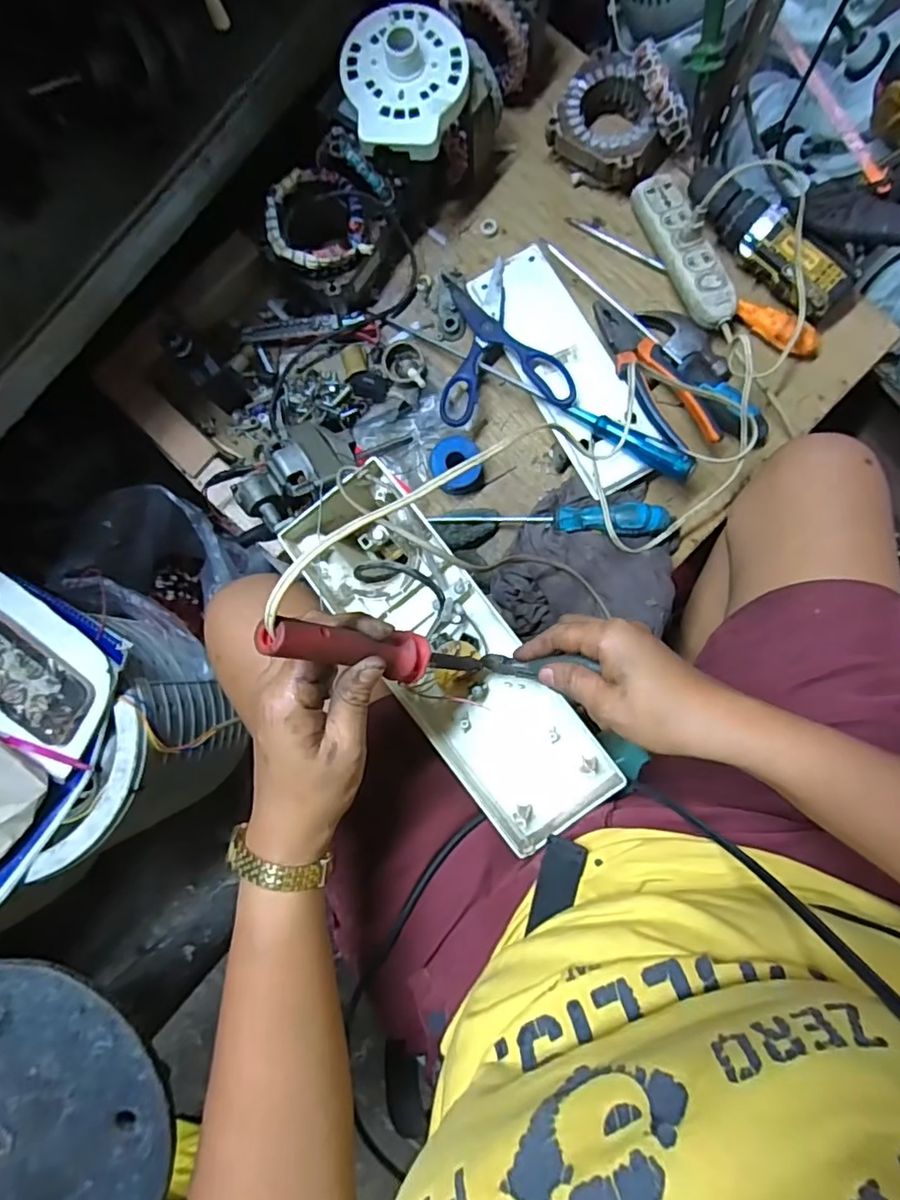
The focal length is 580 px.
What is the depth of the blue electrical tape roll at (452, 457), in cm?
60.9
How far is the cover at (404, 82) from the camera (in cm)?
53.6
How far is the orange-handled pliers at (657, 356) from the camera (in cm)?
58.7
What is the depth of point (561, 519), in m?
0.58
